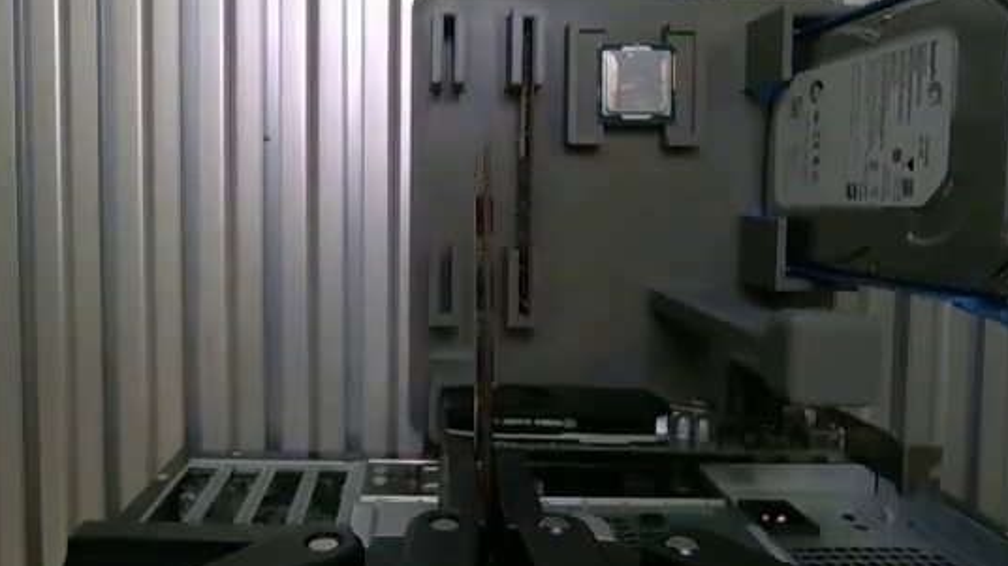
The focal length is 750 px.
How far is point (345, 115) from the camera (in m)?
0.36
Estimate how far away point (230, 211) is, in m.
0.36
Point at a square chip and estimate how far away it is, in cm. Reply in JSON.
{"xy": [636, 72], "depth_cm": 34.2}
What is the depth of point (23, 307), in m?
0.36
